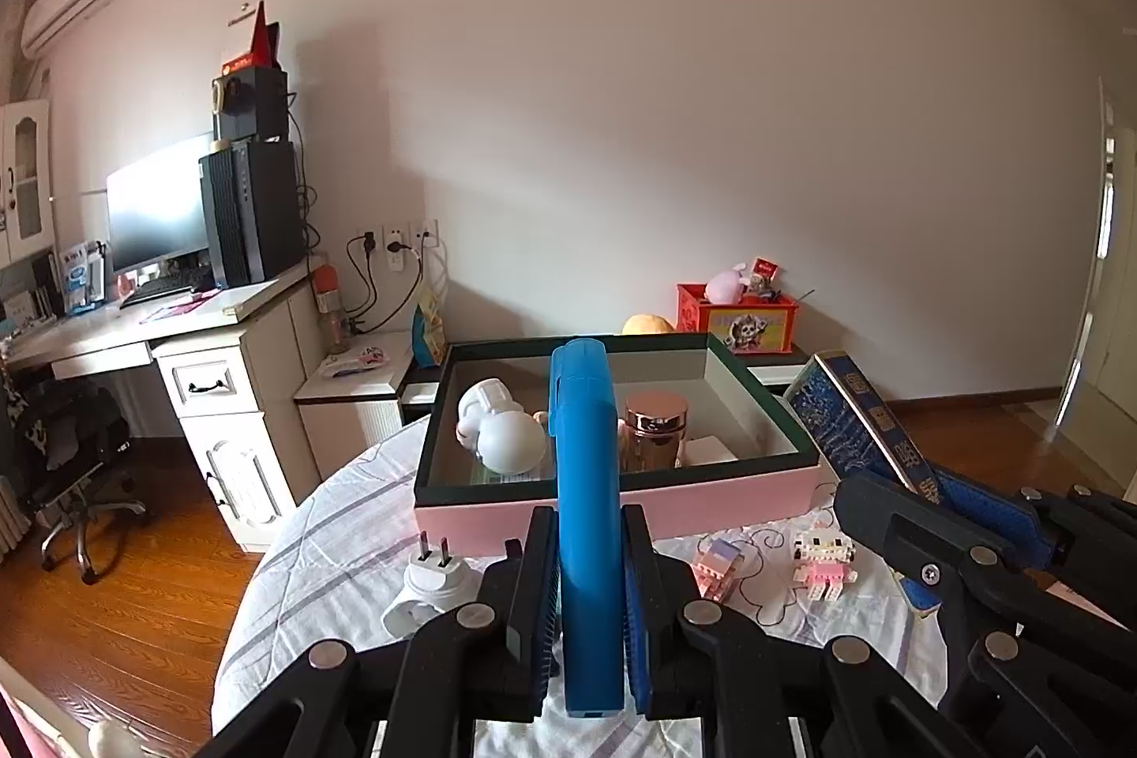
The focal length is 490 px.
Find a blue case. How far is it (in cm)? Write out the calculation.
Location: (583, 507)
Opposite edges: (559, 528), (620, 526)
Apparent span = √((620 − 559)² + (528 − 526)²) = 61 px
True span ≈ 1.3 cm
Depth = focal length × true span ÷ apparent span = 490 × 1.3 ÷ 61 = 10.4 cm
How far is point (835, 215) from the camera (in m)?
1.40
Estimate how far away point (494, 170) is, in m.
1.25
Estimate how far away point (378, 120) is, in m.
1.14
